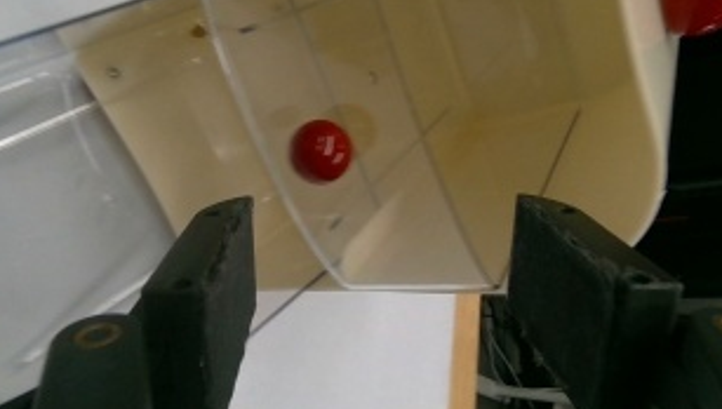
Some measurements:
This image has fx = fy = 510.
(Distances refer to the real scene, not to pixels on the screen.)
* **Distance (point (224, 177), point (302, 367)):** 13 cm
* **point (405, 323) distance from viewpoint:** 42 cm
* **point (302, 367) depth value:** 32 cm
* **depth reading for point (335, 294):** 36 cm
* **point (582, 372) depth (from camera):** 8 cm
* **dist point (582, 372) to point (335, 294):** 29 cm
